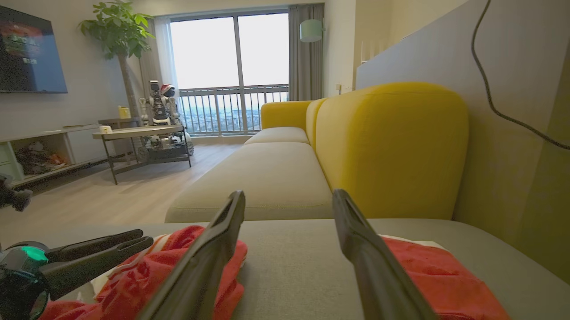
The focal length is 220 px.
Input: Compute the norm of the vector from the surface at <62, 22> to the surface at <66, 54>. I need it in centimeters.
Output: approximately 36.8 centimeters
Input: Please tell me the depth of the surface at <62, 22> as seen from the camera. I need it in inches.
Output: approximately 90.1 inches
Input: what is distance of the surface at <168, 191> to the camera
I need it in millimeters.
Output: approximately 1786 millimeters
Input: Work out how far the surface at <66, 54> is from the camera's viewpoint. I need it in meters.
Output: approximately 2.340 meters
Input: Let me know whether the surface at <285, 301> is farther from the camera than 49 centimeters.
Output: no
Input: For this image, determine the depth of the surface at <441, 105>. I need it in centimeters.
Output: approximately 52.2 centimeters
